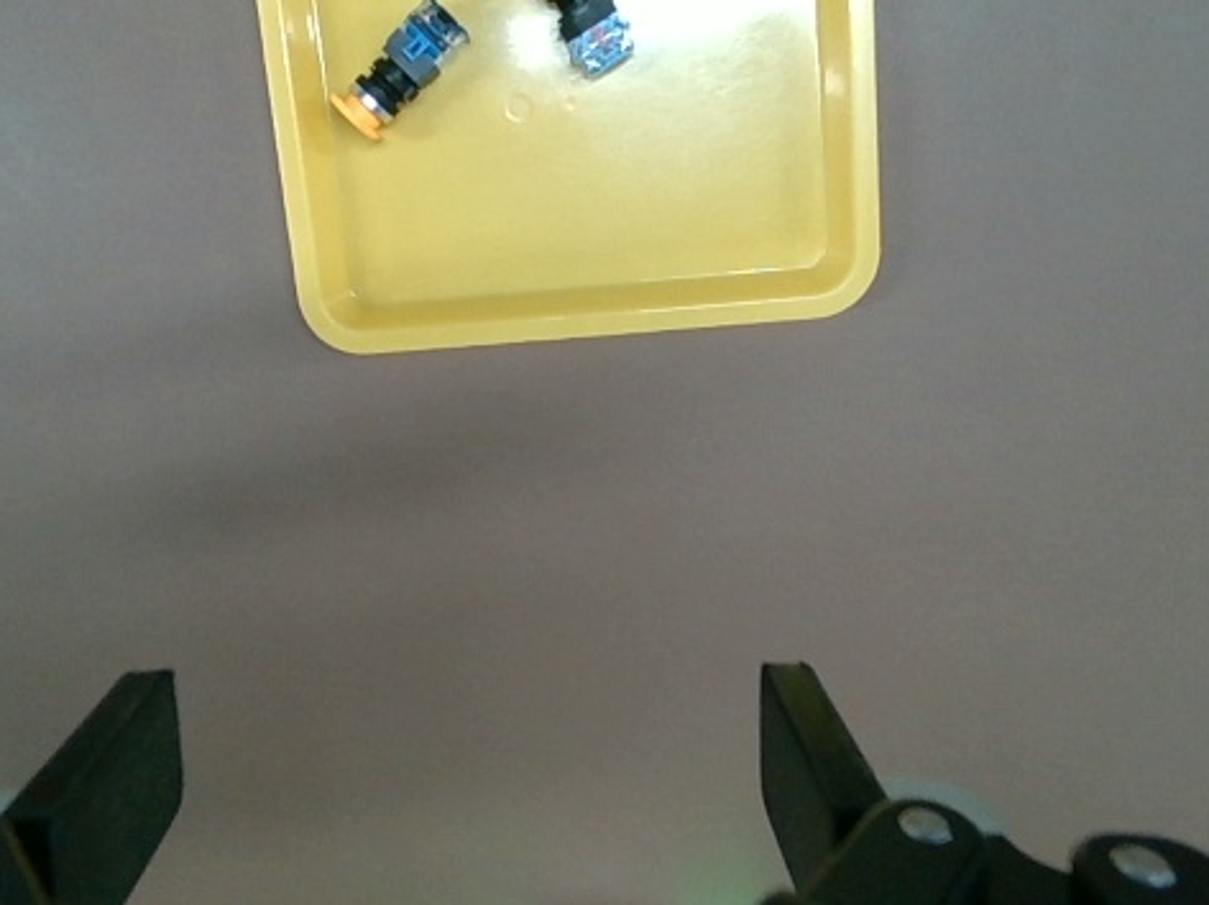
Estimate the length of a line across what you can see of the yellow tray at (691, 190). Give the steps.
Actual size ~ 33.2 cm
Edge pixels: (275, 113), (873, 64)
Size in the image = sqrt((873 - 275)**2 + (113 - 64)**2) = 600 px
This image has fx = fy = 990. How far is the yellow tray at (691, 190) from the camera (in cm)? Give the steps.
Depth = focal length * actual size / size in the image = 990 * 33.2 / 600 = 54.8 cm
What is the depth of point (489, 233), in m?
0.587
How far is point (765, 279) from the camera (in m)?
0.577
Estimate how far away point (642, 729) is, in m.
0.643
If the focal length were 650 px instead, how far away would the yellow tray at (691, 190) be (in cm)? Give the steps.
Depth = focal length * actual size / size in the image = 650 * 33.2 / 600 = 36.0 cm
